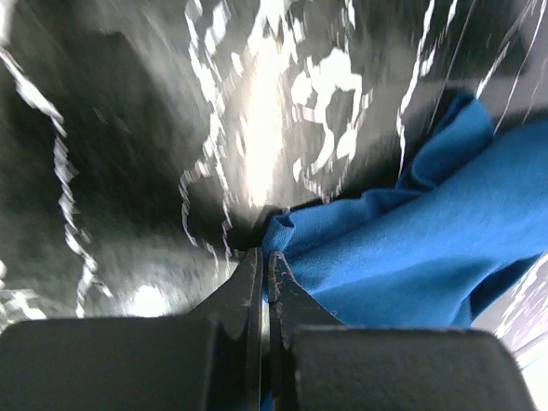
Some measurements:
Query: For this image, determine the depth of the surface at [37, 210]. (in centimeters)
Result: Around 10.0 centimetres
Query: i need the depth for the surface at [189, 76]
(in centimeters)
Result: Around 10.3 centimetres
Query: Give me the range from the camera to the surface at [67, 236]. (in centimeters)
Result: Around 10.7 centimetres
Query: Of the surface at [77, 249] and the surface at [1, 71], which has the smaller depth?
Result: The surface at [1, 71]
